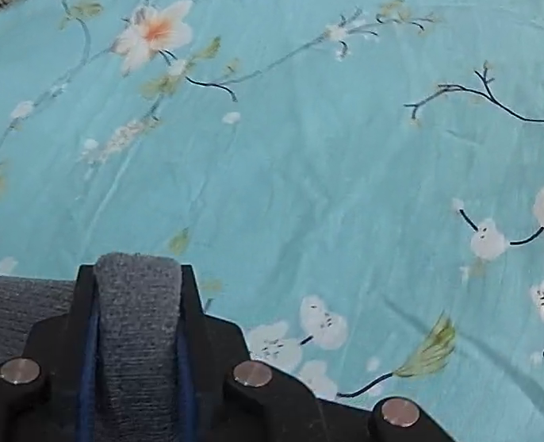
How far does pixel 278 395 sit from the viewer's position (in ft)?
0.260

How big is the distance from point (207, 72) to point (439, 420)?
306mm

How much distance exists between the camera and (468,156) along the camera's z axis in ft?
0.730

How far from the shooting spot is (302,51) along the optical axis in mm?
338

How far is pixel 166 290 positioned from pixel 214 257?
5.25 inches

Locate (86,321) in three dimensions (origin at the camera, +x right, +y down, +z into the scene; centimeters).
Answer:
(-3.5, 2.1, 9.0)

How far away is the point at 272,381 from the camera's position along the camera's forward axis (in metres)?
0.083

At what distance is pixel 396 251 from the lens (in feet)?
0.673

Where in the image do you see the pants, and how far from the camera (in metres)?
(137, 345), 0.097 metres

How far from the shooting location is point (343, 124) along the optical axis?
0.271 metres

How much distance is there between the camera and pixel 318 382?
177mm

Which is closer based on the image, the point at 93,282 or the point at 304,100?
the point at 93,282

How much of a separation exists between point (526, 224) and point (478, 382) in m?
0.070

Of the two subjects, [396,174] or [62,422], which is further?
[396,174]

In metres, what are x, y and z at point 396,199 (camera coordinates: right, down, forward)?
(0.059, -0.009, 0.224)

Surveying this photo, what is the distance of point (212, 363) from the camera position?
0.086m

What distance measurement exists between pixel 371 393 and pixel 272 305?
6.1 centimetres
